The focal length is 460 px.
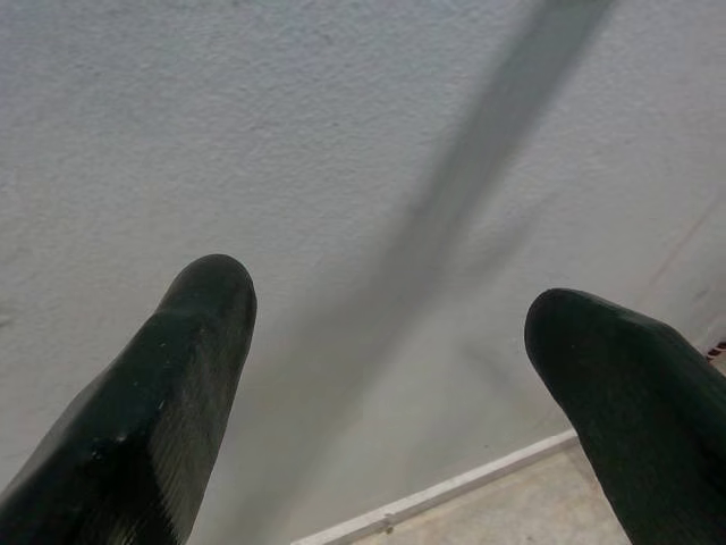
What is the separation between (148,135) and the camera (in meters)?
0.15

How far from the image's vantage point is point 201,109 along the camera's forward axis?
15.3 centimetres

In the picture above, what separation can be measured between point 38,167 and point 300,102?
0.09 m

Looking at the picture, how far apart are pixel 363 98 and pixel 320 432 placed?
0.900 ft

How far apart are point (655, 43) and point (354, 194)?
0.501 feet

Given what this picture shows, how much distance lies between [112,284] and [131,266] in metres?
0.01

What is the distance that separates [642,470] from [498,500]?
0.85 metres

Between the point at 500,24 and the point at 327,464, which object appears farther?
the point at 327,464

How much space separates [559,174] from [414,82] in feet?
0.37

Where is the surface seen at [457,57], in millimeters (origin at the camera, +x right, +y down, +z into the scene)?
(35, -82, 173)

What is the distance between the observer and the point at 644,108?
0.768 ft

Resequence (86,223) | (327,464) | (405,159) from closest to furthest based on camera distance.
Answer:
1. (86,223)
2. (405,159)
3. (327,464)

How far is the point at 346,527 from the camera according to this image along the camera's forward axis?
0.65m

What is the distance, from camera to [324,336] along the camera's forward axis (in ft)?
0.89

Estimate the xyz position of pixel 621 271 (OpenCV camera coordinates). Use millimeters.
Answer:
(206, -2, 367)

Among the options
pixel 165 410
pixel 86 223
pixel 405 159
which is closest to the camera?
pixel 165 410

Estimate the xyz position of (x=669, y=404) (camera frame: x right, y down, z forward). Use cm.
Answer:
(4.2, 1.8, 6.3)

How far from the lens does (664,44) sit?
0.21m

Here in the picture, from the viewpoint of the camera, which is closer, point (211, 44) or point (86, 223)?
point (211, 44)

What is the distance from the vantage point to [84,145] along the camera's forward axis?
14.6 cm

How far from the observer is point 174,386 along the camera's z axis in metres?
0.06

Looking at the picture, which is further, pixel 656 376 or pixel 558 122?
pixel 558 122

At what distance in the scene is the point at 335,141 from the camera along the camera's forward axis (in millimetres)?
181
